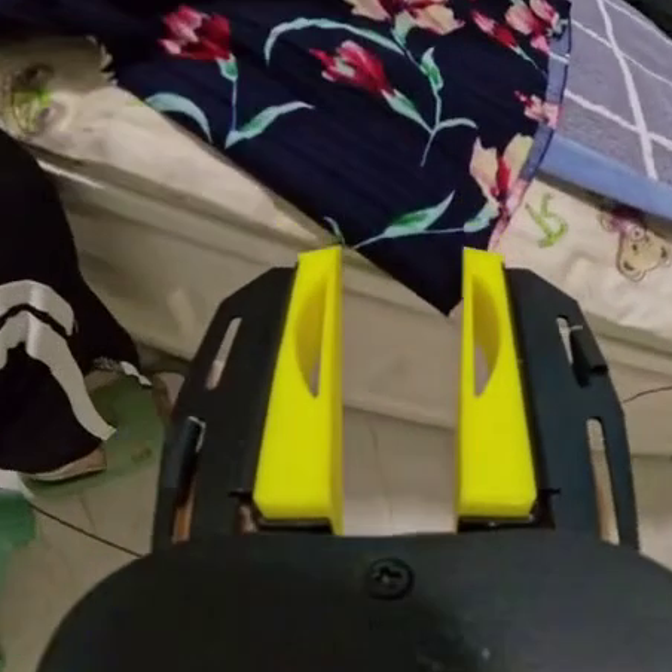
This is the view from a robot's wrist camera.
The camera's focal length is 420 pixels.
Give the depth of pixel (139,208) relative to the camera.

roughly 0.231 meters

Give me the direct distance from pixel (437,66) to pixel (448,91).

roughly 0.025 meters

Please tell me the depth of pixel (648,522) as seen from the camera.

roughly 0.754 meters

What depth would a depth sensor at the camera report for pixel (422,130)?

roughly 0.224 meters

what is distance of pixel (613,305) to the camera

roughly 0.229 meters

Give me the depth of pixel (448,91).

roughly 0.233 meters

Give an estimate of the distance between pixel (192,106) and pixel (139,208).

roughly 0.068 meters

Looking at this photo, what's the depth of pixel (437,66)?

roughly 0.238 meters

